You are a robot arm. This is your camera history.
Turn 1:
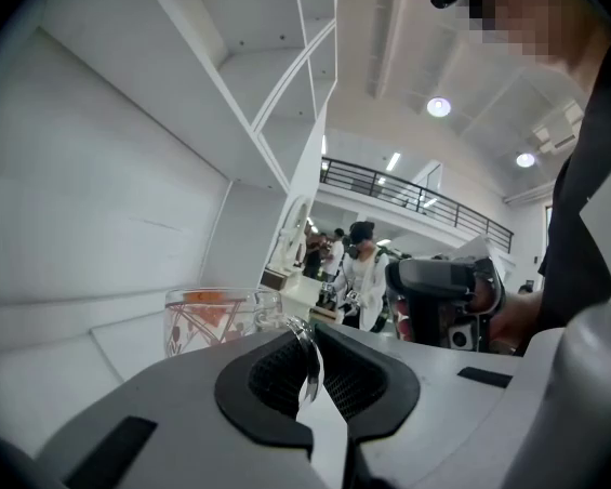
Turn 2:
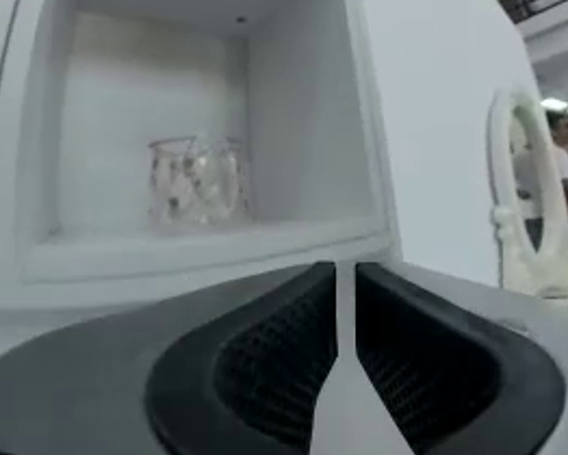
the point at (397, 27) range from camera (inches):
28
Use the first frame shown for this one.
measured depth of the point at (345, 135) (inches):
164
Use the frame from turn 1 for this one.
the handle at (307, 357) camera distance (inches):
4
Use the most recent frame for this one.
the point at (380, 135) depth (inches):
12
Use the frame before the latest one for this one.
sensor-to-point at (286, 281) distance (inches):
49
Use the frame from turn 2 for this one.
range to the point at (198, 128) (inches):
18
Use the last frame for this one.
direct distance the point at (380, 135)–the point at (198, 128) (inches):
11
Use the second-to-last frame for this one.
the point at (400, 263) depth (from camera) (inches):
5
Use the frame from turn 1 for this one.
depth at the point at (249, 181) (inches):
21
